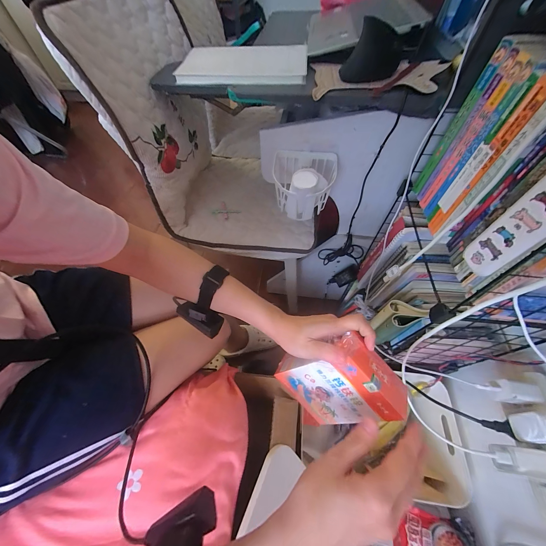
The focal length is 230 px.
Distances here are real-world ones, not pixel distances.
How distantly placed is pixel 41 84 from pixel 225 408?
6.956 ft

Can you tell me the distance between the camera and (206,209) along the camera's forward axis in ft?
2.316

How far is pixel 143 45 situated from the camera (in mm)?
488

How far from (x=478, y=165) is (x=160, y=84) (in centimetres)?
58.7

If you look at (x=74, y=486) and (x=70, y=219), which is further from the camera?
(x=74, y=486)

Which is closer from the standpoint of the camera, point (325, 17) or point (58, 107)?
point (325, 17)

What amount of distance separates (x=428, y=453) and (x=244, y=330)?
2.006ft

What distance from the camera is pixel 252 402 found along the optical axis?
2.477ft

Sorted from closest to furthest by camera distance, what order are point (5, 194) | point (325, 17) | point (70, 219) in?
point (5, 194) → point (70, 219) → point (325, 17)

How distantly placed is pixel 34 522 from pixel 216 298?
411 mm

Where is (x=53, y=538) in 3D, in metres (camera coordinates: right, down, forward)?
(-0.301, 0.364, 0.319)

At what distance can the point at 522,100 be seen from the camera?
277 mm

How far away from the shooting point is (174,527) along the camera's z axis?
0.225 m

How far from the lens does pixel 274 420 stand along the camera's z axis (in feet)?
1.495

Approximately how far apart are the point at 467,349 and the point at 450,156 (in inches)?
14.22

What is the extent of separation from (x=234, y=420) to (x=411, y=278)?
0.450 metres

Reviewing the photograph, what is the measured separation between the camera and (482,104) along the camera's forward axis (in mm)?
343

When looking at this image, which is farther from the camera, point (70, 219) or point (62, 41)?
point (62, 41)

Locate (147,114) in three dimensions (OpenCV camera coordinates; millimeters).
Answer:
(-251, -315, 462)

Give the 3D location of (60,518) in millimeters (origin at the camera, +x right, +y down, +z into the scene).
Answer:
(-302, 348, 329)

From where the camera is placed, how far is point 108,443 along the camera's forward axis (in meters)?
0.362

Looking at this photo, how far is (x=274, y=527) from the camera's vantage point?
0.196 metres

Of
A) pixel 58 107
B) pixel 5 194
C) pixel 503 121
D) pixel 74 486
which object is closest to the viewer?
pixel 5 194
